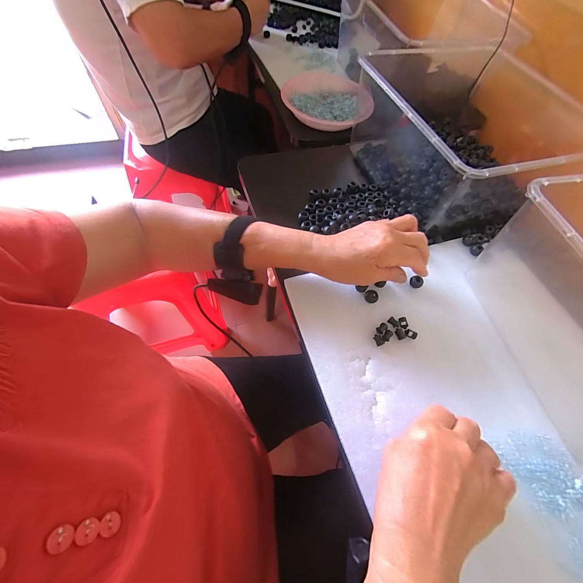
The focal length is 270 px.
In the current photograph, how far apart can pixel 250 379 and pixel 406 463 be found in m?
0.344

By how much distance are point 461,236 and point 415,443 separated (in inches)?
13.88

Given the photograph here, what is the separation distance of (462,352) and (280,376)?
0.307m

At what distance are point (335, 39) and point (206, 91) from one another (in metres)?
0.388

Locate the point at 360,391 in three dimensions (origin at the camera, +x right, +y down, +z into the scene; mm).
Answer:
(78, 114, 303)

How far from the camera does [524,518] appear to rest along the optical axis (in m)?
0.258

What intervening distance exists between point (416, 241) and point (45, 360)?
355 millimetres

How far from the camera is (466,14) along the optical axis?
2.103 ft

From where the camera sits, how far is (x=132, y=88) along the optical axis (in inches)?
24.25

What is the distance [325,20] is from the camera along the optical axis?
78.9cm

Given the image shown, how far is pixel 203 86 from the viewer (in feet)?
2.295

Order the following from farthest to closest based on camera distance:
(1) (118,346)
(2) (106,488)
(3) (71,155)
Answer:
1. (3) (71,155)
2. (1) (118,346)
3. (2) (106,488)

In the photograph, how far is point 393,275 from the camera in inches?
12.84

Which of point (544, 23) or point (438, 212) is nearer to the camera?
point (438, 212)

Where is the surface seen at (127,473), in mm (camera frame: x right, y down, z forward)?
(-114, 127, 186)

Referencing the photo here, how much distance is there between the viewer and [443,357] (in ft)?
1.081

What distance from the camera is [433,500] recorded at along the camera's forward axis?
0.190 meters

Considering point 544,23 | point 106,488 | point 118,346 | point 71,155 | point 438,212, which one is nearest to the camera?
point 106,488

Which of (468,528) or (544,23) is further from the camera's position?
(544,23)

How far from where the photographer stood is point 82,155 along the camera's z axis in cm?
148.6

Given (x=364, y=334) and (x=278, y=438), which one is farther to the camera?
(x=278, y=438)

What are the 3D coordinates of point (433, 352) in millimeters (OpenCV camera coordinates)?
(175, 75, 331)

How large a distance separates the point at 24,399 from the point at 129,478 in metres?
0.085
